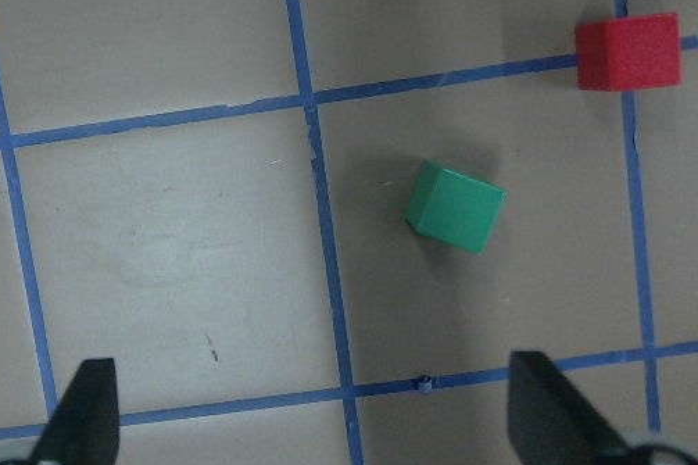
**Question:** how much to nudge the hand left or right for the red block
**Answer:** Right: 9.3 inches.

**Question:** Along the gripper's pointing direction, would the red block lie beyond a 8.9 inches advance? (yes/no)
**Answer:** Yes.

